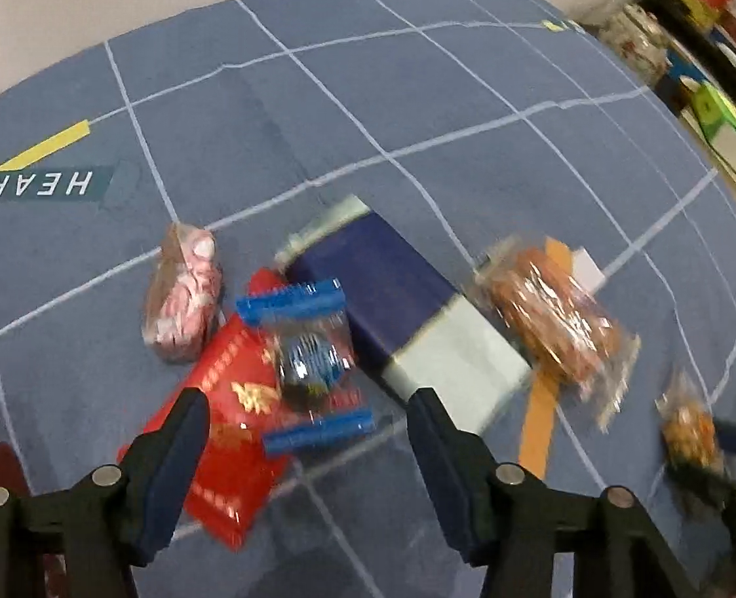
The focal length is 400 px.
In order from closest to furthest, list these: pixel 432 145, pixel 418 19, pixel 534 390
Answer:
pixel 534 390 < pixel 432 145 < pixel 418 19

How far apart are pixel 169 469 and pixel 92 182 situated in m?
0.20

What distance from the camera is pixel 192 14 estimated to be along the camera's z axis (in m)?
0.27

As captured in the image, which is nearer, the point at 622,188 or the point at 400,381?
the point at 400,381

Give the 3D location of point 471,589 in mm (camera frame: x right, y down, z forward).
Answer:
(51, 128, 142)

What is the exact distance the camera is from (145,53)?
238 mm

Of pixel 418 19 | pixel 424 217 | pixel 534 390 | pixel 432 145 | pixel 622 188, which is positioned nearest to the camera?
pixel 534 390

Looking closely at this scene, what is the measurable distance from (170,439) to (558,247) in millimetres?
219

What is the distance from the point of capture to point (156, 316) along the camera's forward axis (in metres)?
0.14

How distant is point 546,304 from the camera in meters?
0.18

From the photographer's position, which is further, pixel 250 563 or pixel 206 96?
pixel 206 96

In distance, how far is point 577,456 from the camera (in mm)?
174

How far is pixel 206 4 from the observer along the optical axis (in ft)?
0.89

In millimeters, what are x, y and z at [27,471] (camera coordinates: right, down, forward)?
(-153, 83, 123)

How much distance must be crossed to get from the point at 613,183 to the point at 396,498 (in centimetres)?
26.5

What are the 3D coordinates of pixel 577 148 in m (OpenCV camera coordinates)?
(0.165, -0.112, 0.265)

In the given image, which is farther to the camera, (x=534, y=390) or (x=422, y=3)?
(x=422, y=3)

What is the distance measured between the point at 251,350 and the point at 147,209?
10.1cm

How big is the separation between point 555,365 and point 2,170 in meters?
0.35

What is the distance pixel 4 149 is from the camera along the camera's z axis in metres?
0.18

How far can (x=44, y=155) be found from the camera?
189 mm

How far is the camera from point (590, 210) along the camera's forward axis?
0.24 meters

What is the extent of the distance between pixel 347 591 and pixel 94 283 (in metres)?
0.18
